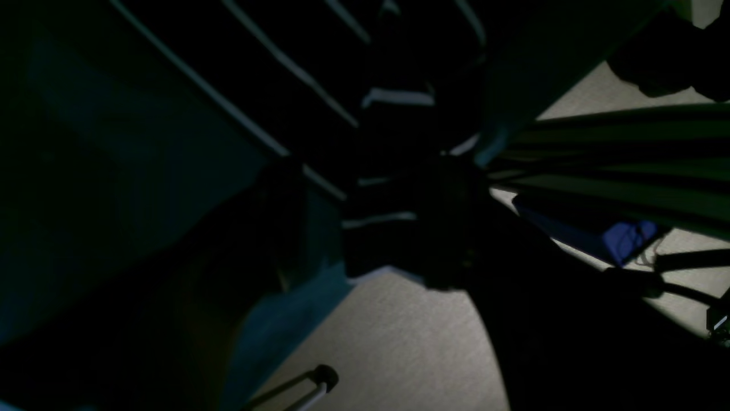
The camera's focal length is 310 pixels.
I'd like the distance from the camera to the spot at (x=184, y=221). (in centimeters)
12.6
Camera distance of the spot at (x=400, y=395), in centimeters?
110.0
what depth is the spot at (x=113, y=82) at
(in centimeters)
11.2
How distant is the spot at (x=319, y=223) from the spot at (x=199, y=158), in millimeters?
54
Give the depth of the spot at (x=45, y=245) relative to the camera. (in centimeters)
11.8
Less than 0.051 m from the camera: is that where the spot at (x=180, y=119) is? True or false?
False
